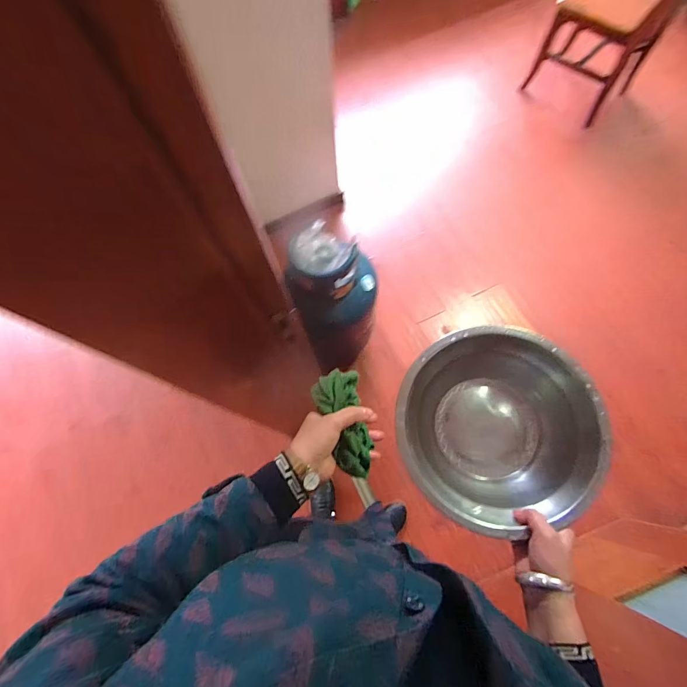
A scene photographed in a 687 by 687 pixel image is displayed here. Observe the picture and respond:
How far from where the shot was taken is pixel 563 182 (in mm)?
1600

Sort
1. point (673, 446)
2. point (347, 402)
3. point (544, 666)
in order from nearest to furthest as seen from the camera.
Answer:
point (544, 666)
point (347, 402)
point (673, 446)

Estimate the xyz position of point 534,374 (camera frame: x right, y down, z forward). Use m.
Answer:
(0.285, 0.046, 0.539)

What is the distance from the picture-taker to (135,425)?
1347mm

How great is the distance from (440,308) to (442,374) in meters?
0.927

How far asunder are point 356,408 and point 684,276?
1624 mm

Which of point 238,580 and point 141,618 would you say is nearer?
point 238,580

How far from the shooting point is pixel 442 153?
1.588 meters

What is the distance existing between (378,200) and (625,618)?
5.042 feet

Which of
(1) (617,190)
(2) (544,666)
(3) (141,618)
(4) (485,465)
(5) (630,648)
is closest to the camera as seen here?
(2) (544,666)

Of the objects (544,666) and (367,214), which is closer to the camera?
(544,666)

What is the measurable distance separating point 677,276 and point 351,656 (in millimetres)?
1809

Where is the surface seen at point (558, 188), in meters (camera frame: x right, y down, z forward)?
(0.956, -0.690, 1.604)

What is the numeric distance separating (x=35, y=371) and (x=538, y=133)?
2321mm

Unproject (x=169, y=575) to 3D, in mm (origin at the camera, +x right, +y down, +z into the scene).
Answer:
(-153, 204, 318)

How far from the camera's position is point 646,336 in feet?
4.609

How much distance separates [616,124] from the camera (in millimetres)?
1510

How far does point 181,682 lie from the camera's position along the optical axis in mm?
174

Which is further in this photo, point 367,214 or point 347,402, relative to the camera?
point 367,214

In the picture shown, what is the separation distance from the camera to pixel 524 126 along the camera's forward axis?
160.3cm

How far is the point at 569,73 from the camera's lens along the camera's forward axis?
59.14 inches

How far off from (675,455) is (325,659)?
5.119ft

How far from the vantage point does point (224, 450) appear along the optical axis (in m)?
1.370
